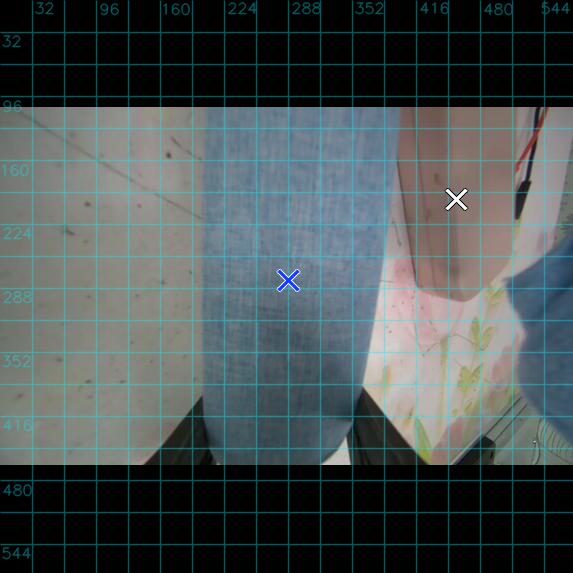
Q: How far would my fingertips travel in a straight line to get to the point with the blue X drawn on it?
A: The gap is 64 millimetres.
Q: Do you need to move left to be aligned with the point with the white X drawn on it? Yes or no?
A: No
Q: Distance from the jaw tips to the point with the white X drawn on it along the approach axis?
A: Still 46 millimetres.
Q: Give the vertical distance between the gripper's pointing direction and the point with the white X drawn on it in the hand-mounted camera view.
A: Go 77 millimetres up.
